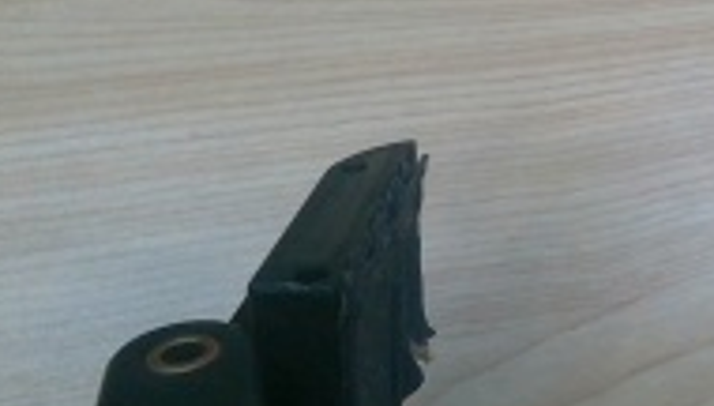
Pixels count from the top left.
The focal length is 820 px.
point-to-point distance the surface at (633, 238)–the surface at (366, 54) (inches):
3
point-to-point distance the surface at (242, 257)–the surface at (434, 114) (inches):
2
lens-to-surface at (434, 114) distance (inches):
7
the surface at (479, 65) camera depth (inches):
7
distance from camera to the surface at (633, 238) (inches):
7
the surface at (464, 58) distance to camera (inches):
7
the surface at (242, 257) distance to camera (inches):
7
the surface at (460, 125) z distance from camera (inches):
7
